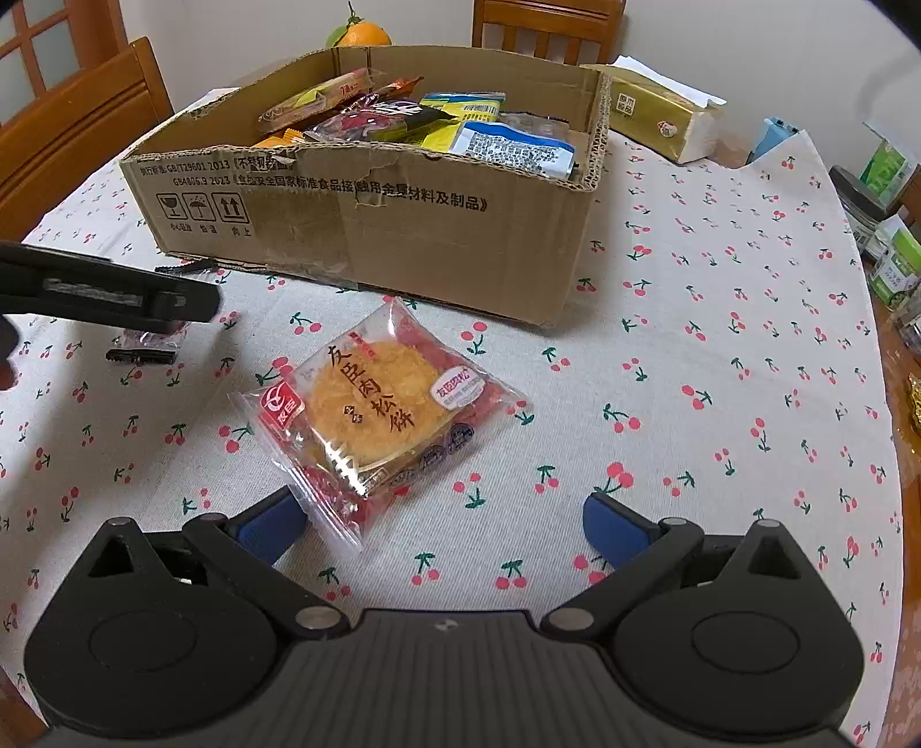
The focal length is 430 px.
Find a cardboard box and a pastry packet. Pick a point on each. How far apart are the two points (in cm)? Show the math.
Cardboard box: at (455, 229), depth ≈ 15.6 cm
Pastry packet: at (385, 403), depth ≈ 15.0 cm
Gap across the image ≈ 7.1 cm
Depth gap = 15.6 - 15.0 = 0.6 cm
Distance = √(gap across the image² + depth gap²) = √(7.1² + 0.6²) = 7.1 cm
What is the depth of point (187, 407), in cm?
16.9
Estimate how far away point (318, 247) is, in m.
0.185
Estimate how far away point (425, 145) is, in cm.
23.3
